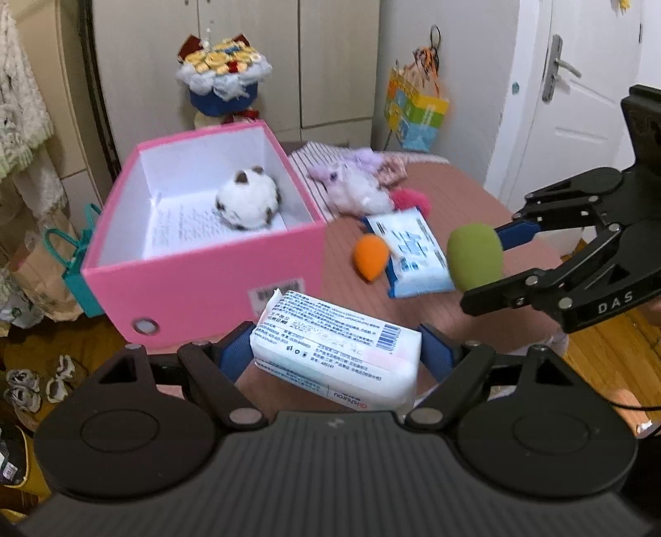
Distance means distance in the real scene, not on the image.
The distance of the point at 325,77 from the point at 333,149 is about fifty-eight centimetres.
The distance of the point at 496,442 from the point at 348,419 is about three centimetres.
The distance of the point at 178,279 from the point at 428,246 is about twenty-eight centimetres.
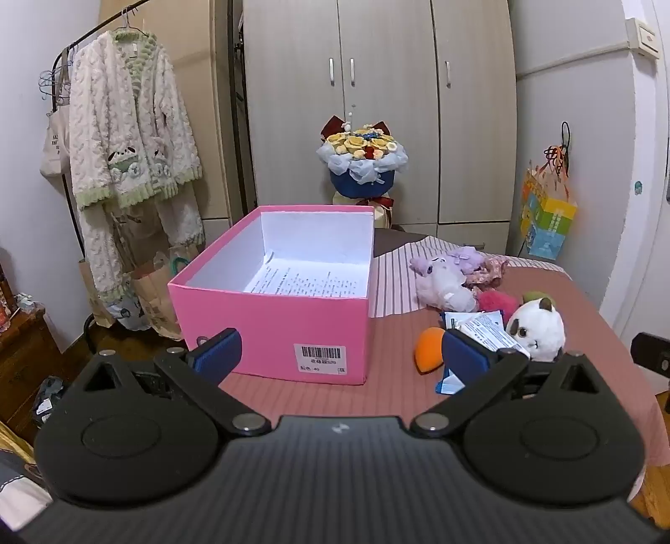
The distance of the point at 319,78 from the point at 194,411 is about one hundred fourteen centimetres.
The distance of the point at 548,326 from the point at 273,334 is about twenty-eight centimetres.
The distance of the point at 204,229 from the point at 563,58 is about one hundred fifty-eight centimetres.
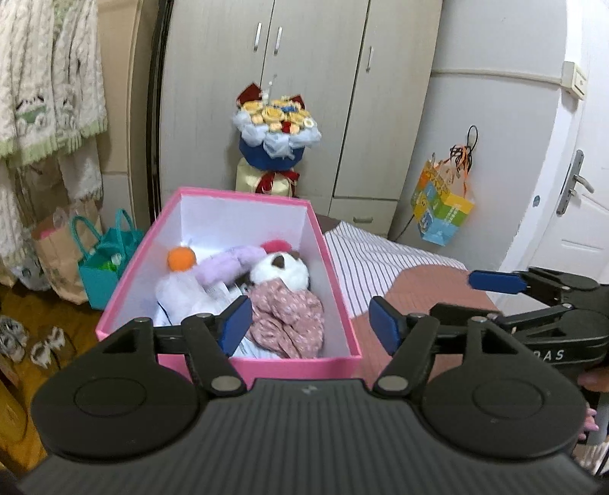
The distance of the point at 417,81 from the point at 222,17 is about eighty-one centimetres.
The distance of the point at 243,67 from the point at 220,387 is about one hundred one centimetres.
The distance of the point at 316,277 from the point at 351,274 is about fourteen centimetres.
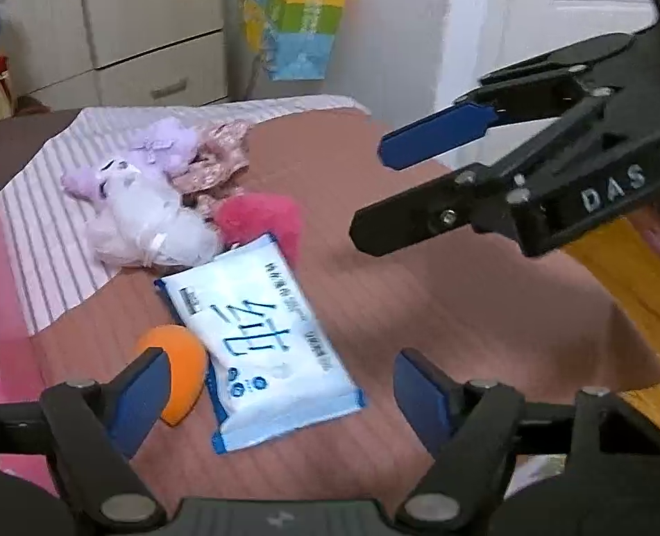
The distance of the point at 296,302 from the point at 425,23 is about fifty-nine centimetres.
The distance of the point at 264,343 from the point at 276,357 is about one centimetre.
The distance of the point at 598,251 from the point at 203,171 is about one hundred thirty-eight centimetres.
